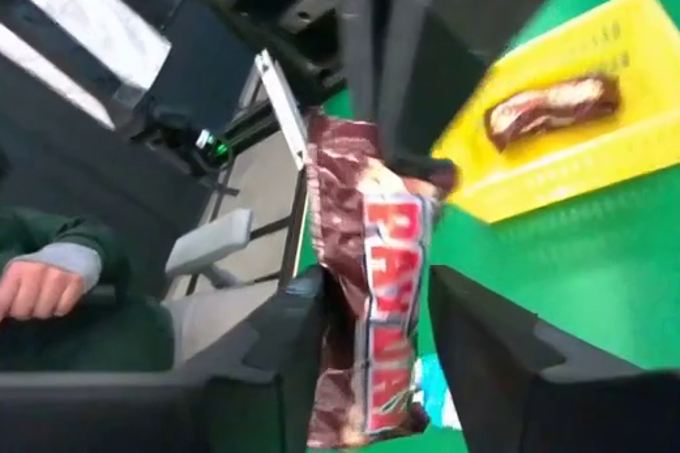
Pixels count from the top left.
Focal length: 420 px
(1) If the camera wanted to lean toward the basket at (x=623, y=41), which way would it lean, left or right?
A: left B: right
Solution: B
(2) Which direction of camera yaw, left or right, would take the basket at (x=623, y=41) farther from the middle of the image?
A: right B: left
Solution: B
